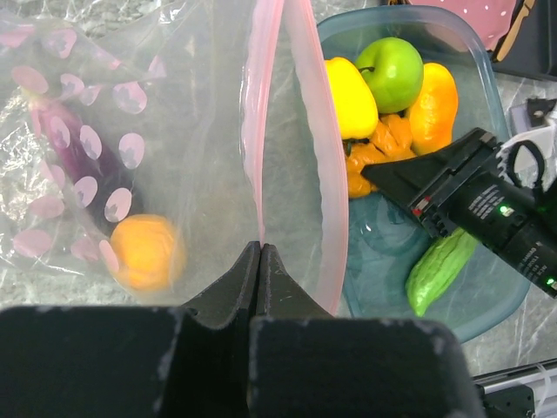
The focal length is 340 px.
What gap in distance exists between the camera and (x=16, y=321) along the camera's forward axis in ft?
0.106

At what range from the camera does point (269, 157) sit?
1.276 ft

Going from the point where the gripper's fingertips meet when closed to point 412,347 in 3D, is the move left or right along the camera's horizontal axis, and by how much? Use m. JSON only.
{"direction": "right", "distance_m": 0.018}

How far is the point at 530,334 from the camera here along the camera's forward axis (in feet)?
1.656

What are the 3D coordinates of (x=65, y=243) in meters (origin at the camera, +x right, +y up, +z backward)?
(-0.203, -0.031, -0.324)

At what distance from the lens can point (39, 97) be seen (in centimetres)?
32.1

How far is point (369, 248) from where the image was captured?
42.4 cm

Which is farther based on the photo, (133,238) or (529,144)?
(529,144)

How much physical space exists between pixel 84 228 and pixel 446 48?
46.2 cm

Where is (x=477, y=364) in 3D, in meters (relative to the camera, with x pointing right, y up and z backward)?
(0.281, -0.215, -0.473)

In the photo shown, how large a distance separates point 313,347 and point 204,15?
419 millimetres

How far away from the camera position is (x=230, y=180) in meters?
0.366

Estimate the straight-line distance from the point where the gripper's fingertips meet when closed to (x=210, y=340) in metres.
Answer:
0.106

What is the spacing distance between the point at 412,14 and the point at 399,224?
9.45 inches

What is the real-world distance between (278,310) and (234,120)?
12.89 inches

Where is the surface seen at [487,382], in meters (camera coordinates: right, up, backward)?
(0.295, -0.240, -0.472)

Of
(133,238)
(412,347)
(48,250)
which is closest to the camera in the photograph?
(412,347)

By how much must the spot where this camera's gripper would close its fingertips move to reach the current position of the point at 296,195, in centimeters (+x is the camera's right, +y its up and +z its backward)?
(2.8, 3.6, -24.8)

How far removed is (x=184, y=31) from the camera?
365 millimetres

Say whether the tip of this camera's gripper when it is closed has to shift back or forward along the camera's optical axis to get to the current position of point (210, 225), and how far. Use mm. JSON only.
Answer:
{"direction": "forward", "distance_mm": 200}

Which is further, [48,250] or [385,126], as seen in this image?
[385,126]

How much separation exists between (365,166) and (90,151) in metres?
0.284

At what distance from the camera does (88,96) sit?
1.097 feet

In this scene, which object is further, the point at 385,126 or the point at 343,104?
the point at 385,126

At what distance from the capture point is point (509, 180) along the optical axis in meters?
0.321

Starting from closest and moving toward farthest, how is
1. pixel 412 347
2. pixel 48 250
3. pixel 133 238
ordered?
pixel 412 347 < pixel 133 238 < pixel 48 250

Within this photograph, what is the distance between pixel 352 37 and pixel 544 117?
19.5 cm
